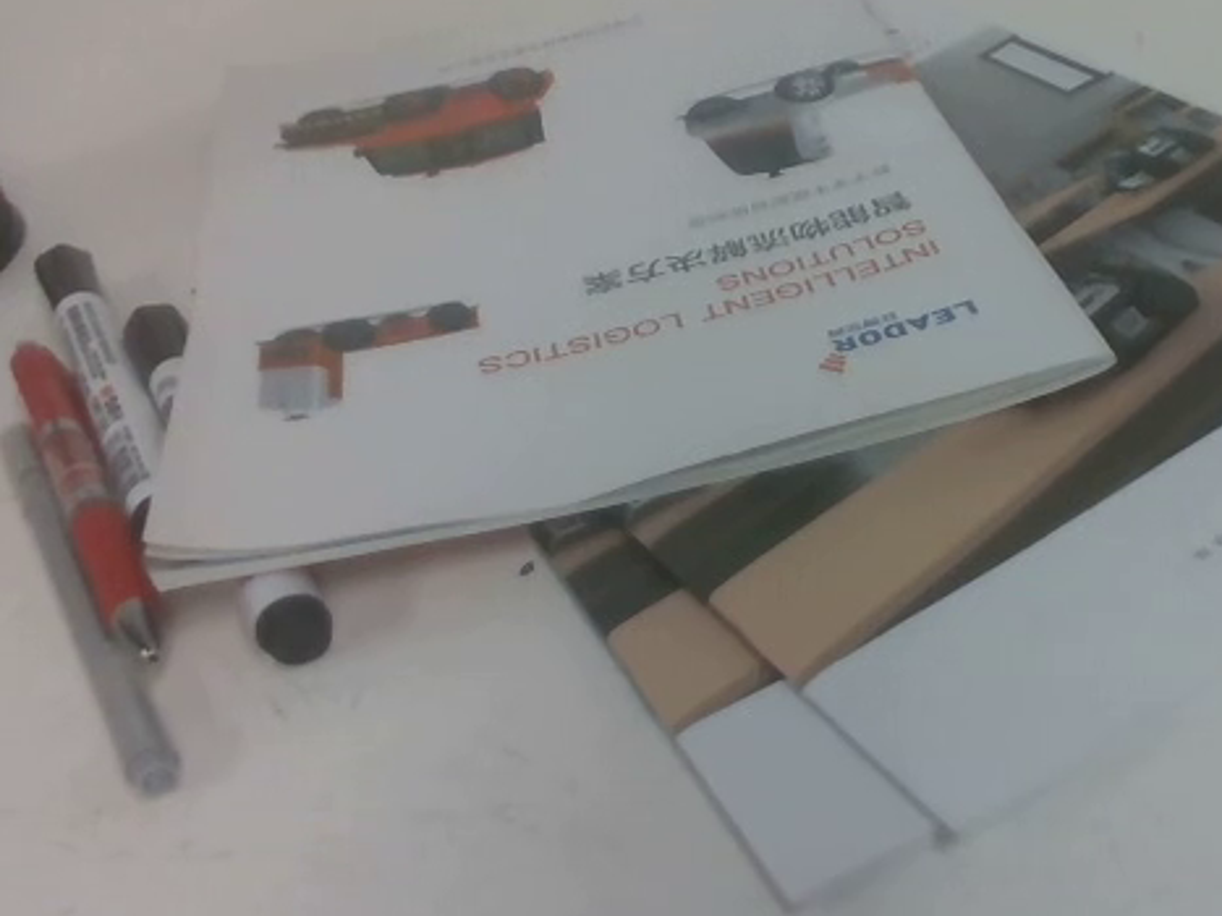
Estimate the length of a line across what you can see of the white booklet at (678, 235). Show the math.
True size ≈ 22.4 cm
Edges: (193, 336), (980, 173)
Apparent size = √((980 − 193)² + (336 − 173)²) = 804 px
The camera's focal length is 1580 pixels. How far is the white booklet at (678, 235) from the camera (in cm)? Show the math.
Distance from the camera = focal length × true size ÷ apparent size = 1580 × 22.4 ÷ 804 = 44.0 cm
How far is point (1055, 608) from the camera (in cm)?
31.8
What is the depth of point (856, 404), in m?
0.374
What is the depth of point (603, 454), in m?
0.372
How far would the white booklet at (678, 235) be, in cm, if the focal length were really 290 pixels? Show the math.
Distance from the camera = focal length × true size ÷ apparent size = 290 × 22.4 ÷ 804 = 8.1 cm
